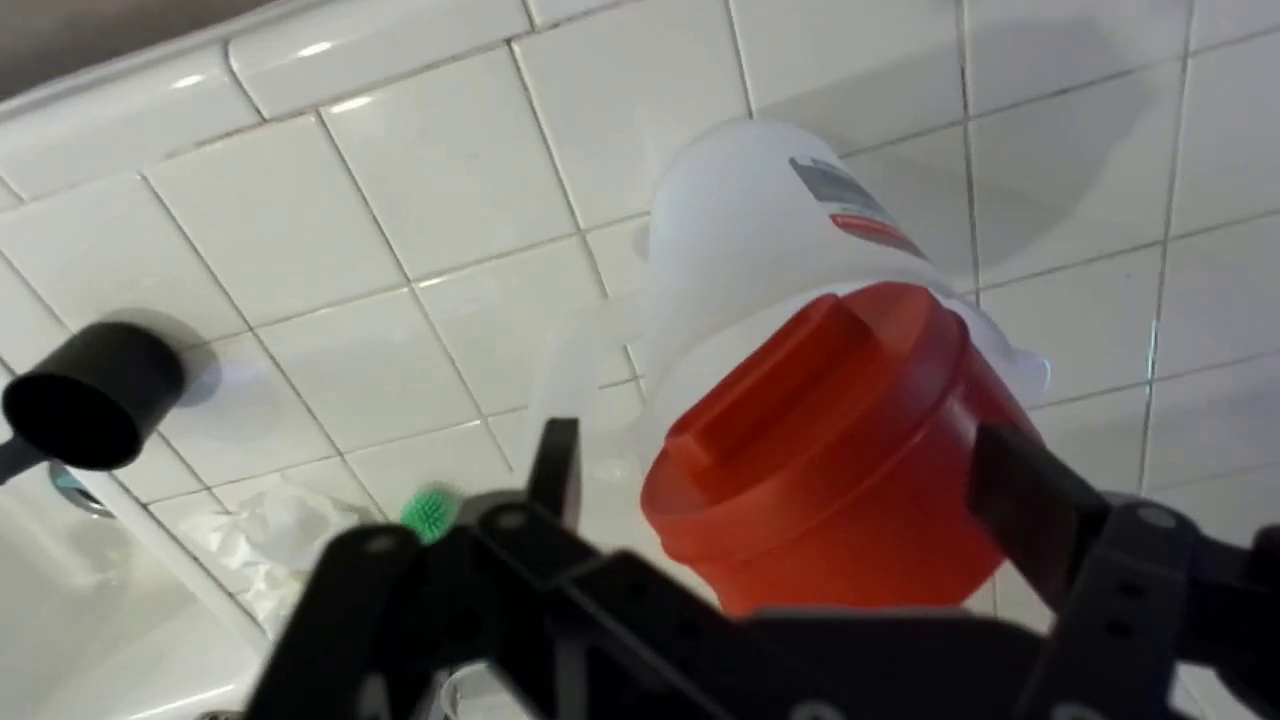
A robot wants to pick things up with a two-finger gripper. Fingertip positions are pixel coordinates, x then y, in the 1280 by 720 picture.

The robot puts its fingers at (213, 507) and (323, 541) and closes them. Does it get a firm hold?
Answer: Yes

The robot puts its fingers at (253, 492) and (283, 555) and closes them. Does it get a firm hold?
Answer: Yes

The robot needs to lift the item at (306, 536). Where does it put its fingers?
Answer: [[222, 501], [321, 549]]

